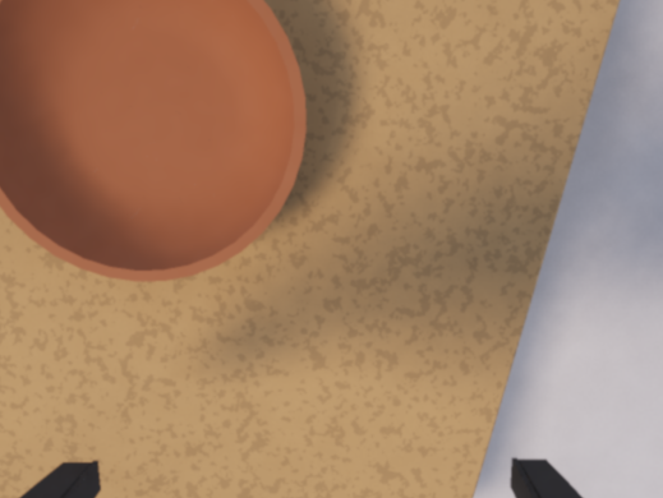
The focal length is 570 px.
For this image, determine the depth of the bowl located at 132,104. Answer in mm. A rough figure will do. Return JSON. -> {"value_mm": 159}
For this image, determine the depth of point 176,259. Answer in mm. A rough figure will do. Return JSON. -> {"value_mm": 155}
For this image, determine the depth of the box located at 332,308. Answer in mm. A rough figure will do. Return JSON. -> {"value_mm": 174}
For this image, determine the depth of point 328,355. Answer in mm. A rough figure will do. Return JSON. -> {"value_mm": 177}
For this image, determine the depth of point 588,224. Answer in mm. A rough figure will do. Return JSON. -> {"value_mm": 209}
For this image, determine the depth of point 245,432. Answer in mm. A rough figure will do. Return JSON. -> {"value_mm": 183}
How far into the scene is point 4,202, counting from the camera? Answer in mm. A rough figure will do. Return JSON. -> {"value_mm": 149}
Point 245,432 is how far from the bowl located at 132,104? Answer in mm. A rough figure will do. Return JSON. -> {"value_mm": 106}
